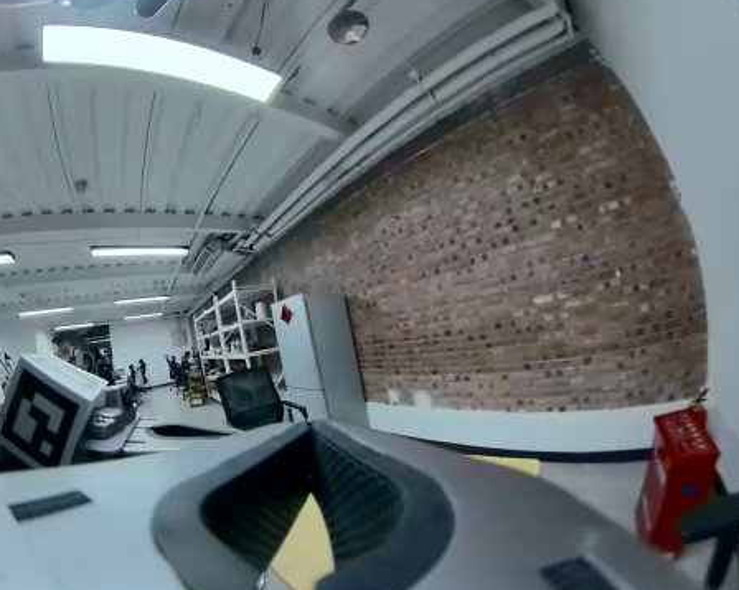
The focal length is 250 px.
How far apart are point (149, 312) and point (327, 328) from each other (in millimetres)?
4044

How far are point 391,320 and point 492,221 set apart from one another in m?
1.089

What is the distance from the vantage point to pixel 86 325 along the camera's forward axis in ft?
9.594

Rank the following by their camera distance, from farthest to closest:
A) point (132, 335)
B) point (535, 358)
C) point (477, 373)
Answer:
1. point (132, 335)
2. point (477, 373)
3. point (535, 358)

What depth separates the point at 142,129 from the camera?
1.111 m

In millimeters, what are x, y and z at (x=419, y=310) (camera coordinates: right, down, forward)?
(396, 122, 1986)

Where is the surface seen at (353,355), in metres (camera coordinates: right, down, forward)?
(-0.139, 0.571, 2.331)

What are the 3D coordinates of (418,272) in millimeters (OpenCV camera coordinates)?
(381, -172, 1971)

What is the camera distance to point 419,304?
6.501 ft

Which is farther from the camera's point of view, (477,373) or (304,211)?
(304,211)

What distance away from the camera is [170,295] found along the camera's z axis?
11.959 feet

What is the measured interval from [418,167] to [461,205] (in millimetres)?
476

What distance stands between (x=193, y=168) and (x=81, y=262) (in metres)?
2.775

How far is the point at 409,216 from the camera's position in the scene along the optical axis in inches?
77.21

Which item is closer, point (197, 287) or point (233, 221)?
point (233, 221)

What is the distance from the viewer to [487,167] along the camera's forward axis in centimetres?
156.3

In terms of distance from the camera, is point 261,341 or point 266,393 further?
point 261,341

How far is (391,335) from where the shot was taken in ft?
7.099

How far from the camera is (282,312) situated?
2128mm

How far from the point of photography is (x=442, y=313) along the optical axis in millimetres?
1869

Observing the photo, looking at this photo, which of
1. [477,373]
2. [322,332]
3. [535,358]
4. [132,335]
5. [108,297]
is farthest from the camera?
[132,335]

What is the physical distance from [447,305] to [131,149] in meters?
2.736

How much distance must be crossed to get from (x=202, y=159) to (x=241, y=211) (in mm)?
1135
